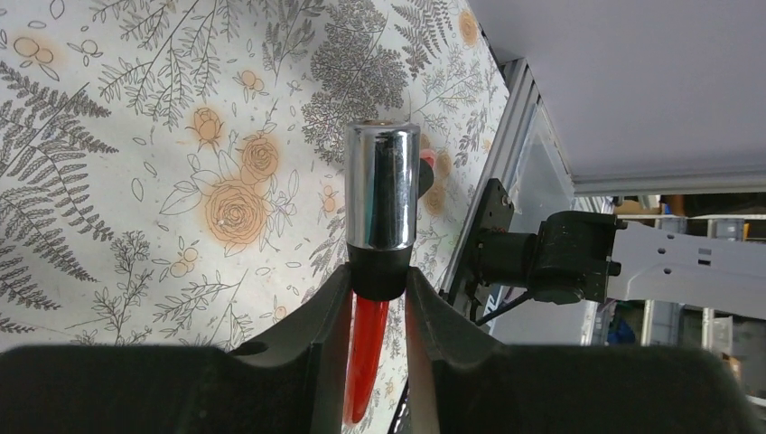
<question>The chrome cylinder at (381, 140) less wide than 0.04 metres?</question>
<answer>yes</answer>
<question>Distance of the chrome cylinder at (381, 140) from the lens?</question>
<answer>11.3 centimetres</answer>
